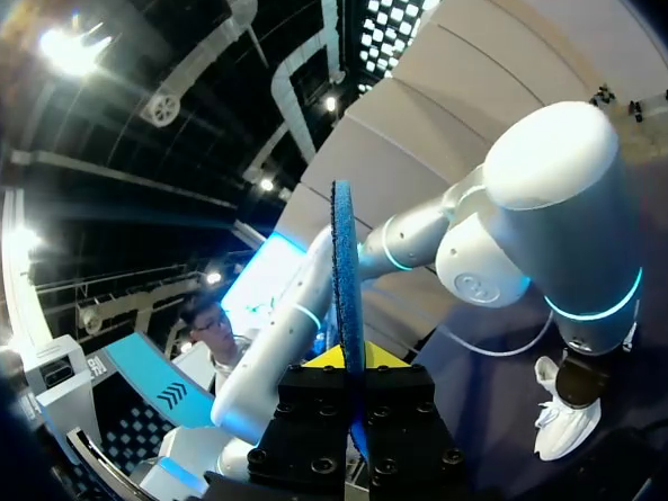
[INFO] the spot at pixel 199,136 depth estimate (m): 4.04
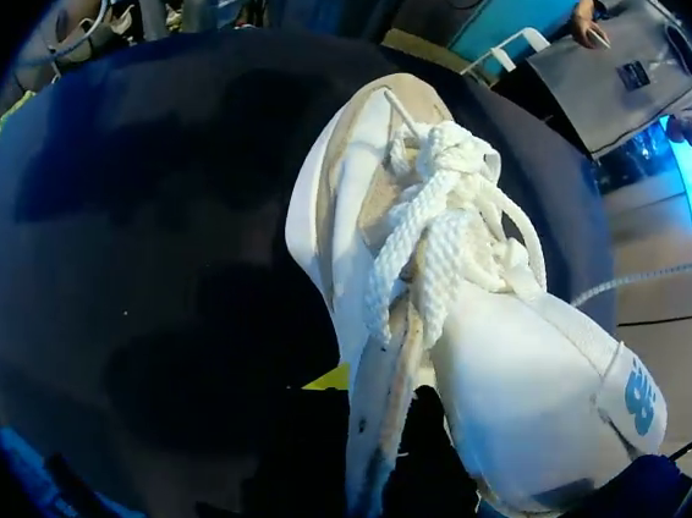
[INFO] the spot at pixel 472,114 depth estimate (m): 0.32
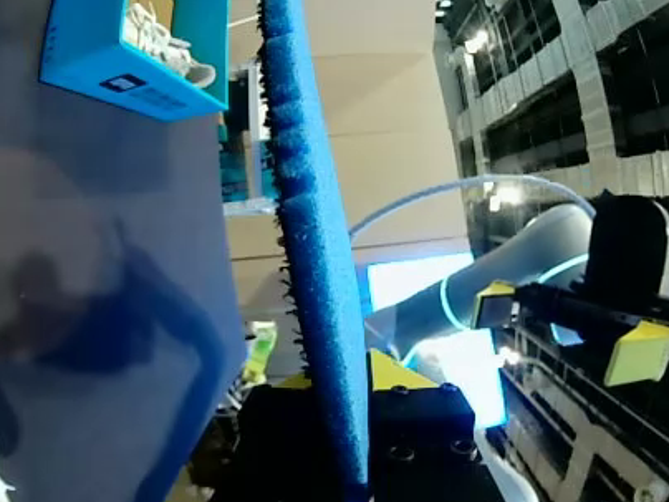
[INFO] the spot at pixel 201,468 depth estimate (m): 1.76
